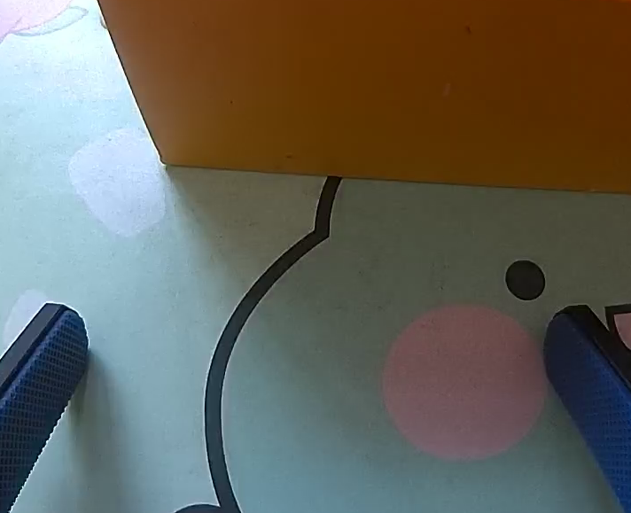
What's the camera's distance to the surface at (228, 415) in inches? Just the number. 4.3
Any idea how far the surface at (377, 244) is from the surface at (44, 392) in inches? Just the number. 3.1
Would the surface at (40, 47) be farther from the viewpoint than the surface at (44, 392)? Yes.
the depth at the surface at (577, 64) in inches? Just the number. 3.5
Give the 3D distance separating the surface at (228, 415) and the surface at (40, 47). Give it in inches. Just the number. 5.2
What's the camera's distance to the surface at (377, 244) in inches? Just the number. 5.0
